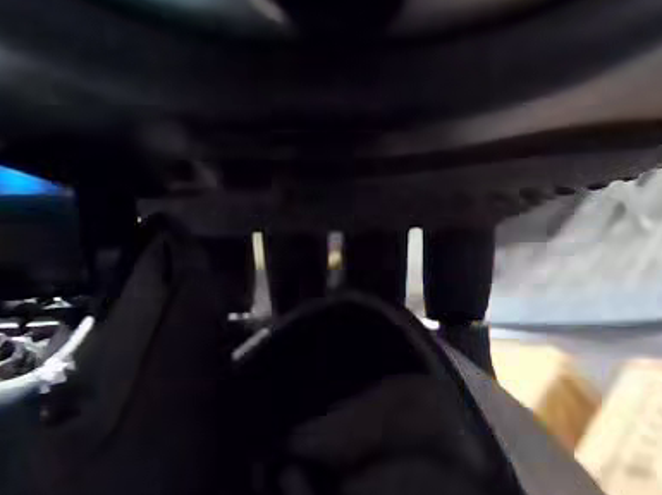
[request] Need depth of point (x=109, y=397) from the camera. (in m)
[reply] Approximately 0.052 m.
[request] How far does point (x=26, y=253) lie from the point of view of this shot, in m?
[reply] Approximately 0.057 m.
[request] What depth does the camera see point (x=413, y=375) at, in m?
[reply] Approximately 0.083 m.
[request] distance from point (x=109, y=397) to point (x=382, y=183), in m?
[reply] Approximately 0.041 m.
